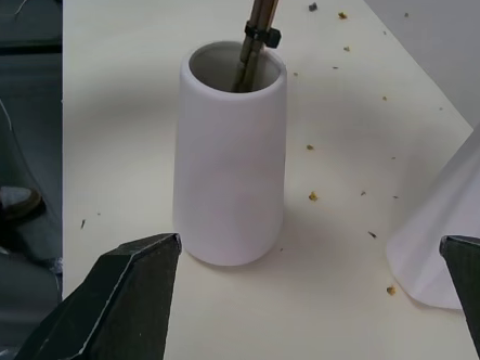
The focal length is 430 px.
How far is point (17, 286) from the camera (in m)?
0.487
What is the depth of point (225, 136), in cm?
22.4
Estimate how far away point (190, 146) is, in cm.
23.9
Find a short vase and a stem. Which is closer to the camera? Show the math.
Short vase: pixel (231, 162), depth ≈ 23.5 cm
Stem: pixel (262, 10), depth ≈ 20.3 cm
Depths: 20.3 < 23.5
Closer to the camera: stem
